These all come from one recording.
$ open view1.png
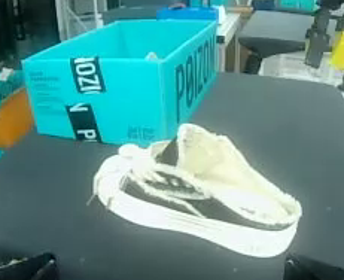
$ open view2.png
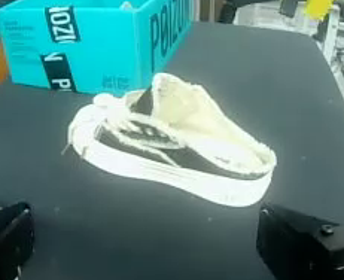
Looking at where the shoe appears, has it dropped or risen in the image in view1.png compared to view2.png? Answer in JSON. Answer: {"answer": "dropped"}
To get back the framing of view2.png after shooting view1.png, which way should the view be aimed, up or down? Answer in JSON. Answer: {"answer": "down"}
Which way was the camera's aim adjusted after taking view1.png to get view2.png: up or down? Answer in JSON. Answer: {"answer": "down"}
